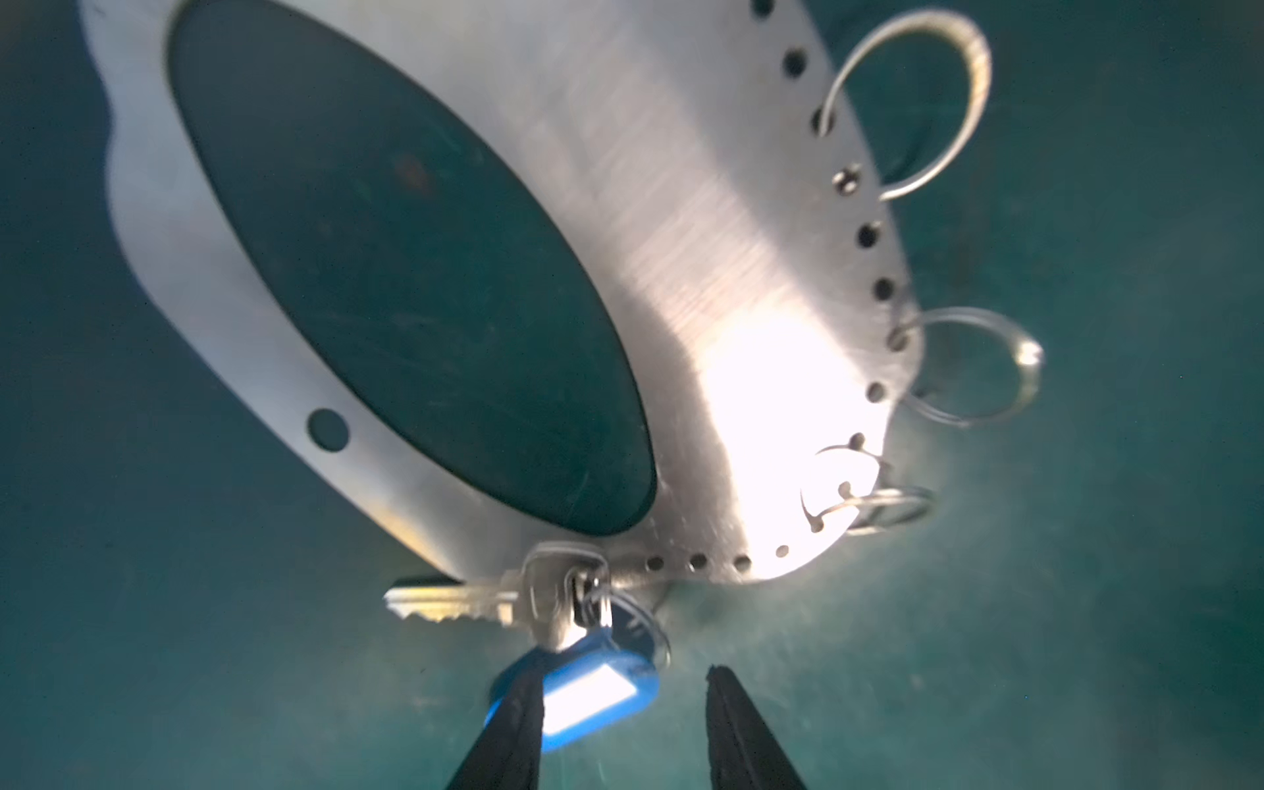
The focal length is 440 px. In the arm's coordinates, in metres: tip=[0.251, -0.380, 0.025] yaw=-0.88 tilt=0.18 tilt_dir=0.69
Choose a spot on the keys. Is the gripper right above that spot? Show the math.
Keys: pixel (492, 604)
Where the gripper would land: (619, 659)
Offset right in the picture ≈ -0.030 m
Offset up in the picture ≈ 0.009 m
Picture right, in the arm's axes = (cos(yaw), sin(yaw)) = (cos(-0.88), sin(-0.88)) = (0.637, -0.771)
Picture up, in the arm's axes = (-sin(yaw), cos(yaw)) = (0.771, 0.637)
Move = offset right × picture right + offset up × picture up = -0.030 × (0.637, -0.771) + 0.009 × (0.771, 0.637) = (-0.012, 0.029) m
New position = tip + move = (0.251, -0.380) + (-0.012, 0.029) = (0.239, -0.351) m
Length of the move = √((-0.012)² + 0.029²) = 0.031 m
Lined up (within 0.02 m)? 0.031 ≥ 0.02, so no
